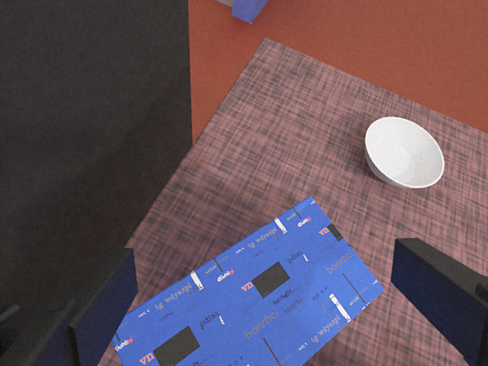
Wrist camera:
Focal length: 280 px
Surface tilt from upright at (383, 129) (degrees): 32
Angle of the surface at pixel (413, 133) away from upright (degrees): 28
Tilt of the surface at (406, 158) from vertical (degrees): 89
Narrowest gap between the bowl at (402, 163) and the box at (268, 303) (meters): 0.117
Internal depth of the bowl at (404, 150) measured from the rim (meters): 0.024
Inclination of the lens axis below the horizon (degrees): 63
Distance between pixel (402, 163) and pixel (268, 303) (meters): 0.251
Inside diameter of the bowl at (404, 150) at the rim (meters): 0.085
